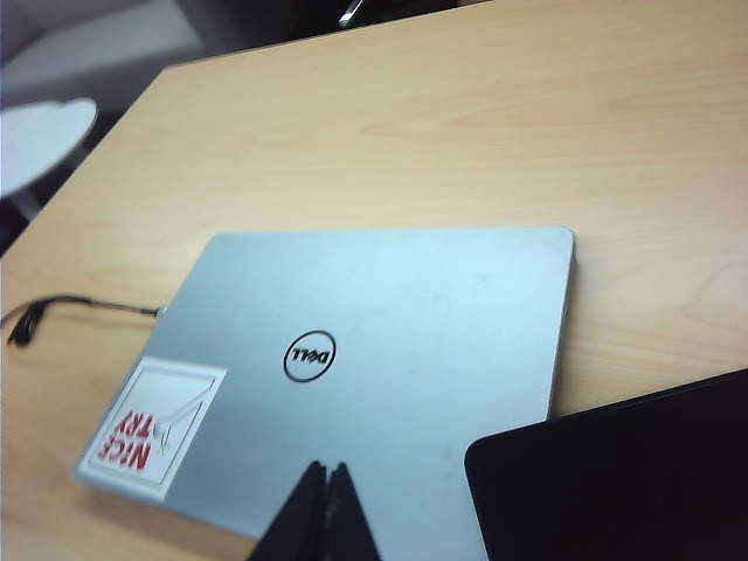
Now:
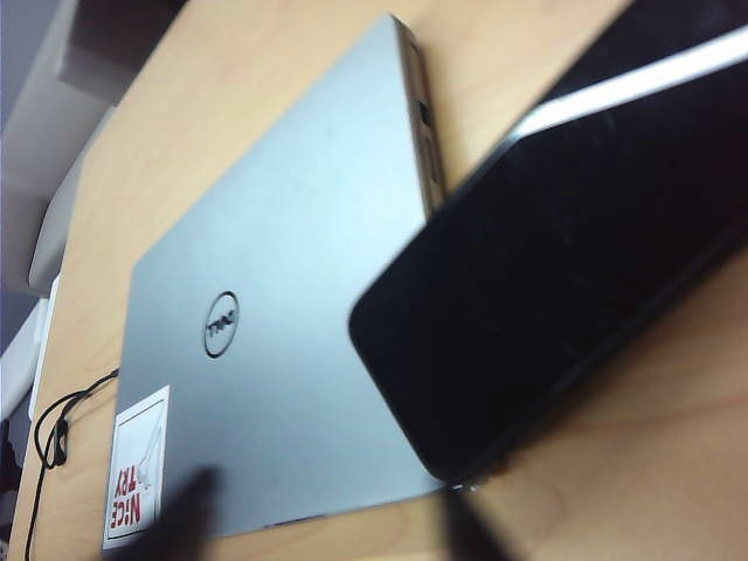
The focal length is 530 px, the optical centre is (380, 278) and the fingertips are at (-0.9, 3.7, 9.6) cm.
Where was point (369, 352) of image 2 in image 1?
[478, 484]
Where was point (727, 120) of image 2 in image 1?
out of view
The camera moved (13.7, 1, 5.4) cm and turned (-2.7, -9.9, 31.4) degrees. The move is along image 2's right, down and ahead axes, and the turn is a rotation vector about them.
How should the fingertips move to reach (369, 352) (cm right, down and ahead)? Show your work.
Match in image 1: (478, 484)
Lens distortion: small
Without the rotation = (478, 484) rotated by (2.7, 9.9, -31.4) degrees = (664, 359)
Disparity in x = 664 - 369 = 295 px
Pixels from centre = 664 - 380 = 284 px
Depth = (focal length · move right - pixels from centre · move ahead) / disparity = (530 · 13.7 - 284 · 5.4) / 295 = (7261 - 1533.6) / 295 = 5727.4 / 295 = 19.4 cm
Right of the camera = (x - centre x) · depth / focal length = (369 - 380) · 19.4 / 530 = -0.4 cm
Down from the camera = (y - centre y) · depth / focal length = (352 - 278) · 19.4 / 530 = 2.7 cm
Offset = (right, down, depth) - fingertips = (-0.4, 2.7, 19.4) - (-0.9, 3.7, 9.6) = (0.5, -1.0, 9.8) cm
Would closing now pinch that exact spot? no
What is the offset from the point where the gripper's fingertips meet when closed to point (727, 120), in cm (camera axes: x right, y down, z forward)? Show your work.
Match in image 1: out of view, so can't triangulate
Depth by eye ≈ 14.4 cm
Right of the camera = (x - centre x) · depth / focal length = (727 - 380) · 14.4 / 530 = 9.4 cm
Down from the camera = (y - centre y) · depth / focal length = (120 - 278) · 14.4 / 530 = -4.3 cm
Offset = (right, down, depth) - fingertips = (9.4, -4.3, 14.4) - (-0.9, 3.7, 9.6) = (10.3, -8.0, 4.8) cm
Would closing now pinch that exact spot? no
